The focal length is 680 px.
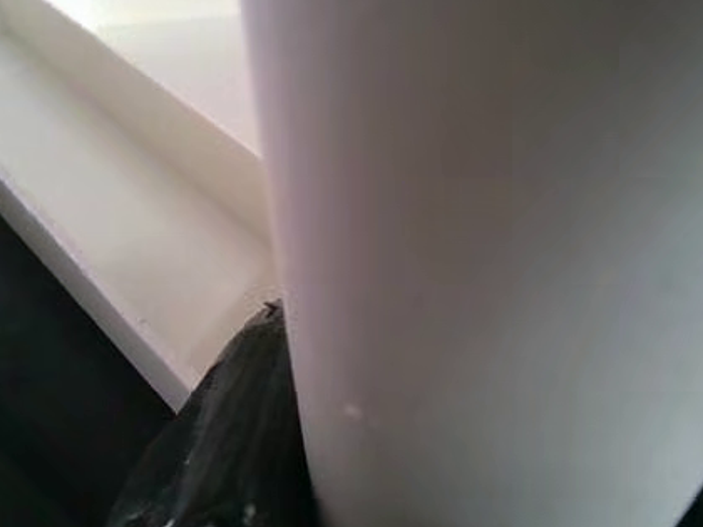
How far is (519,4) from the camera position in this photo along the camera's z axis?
4.2 cm

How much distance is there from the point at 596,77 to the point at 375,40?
0.016 metres

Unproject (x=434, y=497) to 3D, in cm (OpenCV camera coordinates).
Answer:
(0.7, 1.9, 5.6)

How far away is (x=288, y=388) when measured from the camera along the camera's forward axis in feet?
0.216

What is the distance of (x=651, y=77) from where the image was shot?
0.043m

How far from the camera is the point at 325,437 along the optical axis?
61mm

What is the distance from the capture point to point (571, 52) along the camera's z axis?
0.140ft

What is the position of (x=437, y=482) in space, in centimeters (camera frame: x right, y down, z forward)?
(0.7, 1.8, 5.5)

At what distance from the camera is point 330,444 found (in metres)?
0.061

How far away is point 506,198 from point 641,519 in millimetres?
31

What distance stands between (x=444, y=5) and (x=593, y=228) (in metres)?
0.020

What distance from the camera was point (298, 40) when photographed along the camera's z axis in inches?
2.08

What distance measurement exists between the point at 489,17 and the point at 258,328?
0.043 metres

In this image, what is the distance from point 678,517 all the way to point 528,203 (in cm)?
3.3

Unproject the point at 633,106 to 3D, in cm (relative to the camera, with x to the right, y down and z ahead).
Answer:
(1.9, -1.1, 4.5)

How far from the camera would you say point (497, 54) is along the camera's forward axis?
4.4 centimetres

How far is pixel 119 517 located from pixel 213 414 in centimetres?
1.1

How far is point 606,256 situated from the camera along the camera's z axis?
0.051m
